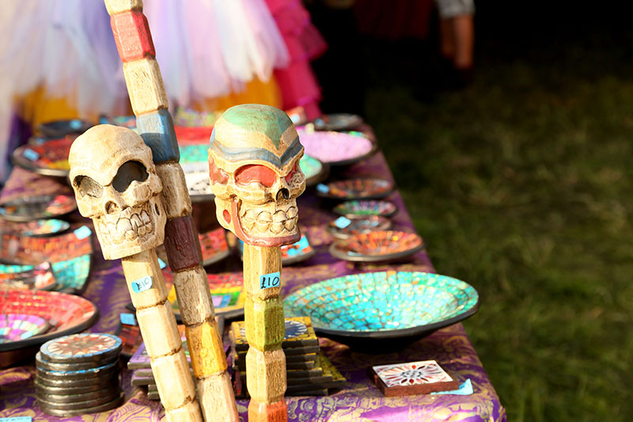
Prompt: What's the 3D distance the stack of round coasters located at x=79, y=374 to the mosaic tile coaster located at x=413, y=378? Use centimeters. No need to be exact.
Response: 37

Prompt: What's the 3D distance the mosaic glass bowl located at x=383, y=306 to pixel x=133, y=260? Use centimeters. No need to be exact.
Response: 43

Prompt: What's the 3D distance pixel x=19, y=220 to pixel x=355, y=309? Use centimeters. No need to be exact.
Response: 66

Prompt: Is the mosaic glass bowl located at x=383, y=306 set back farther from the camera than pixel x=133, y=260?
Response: yes

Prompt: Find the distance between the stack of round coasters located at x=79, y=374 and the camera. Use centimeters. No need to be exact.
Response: 118

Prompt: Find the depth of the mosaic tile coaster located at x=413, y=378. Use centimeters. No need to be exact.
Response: 123

